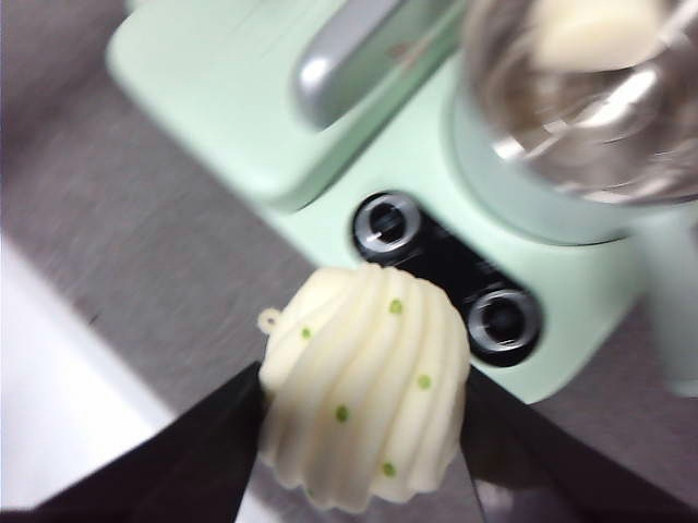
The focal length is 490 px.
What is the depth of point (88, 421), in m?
0.355
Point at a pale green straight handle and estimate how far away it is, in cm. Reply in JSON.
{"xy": [665, 236], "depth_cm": 22.6}
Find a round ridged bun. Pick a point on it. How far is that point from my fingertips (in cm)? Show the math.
Where the fingertips would meet: pixel (361, 377), depth ≈ 12.3 cm
Round ridged bun: pixel (364, 371), depth ≈ 10.2 cm
Ahead = object depth - fingertip depth = 10.2 - 12.3 = -2.1 cm
Right of the fingertips ≈ 0.0 cm
Down from the fingertips ≈ -0.7 cm
Total distance = √(ahead² + right² + down²) = √((-2.1)² + 0.0² + (-0.7)²) = 2.2 cm
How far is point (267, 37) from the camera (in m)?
0.296
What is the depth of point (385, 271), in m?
0.114
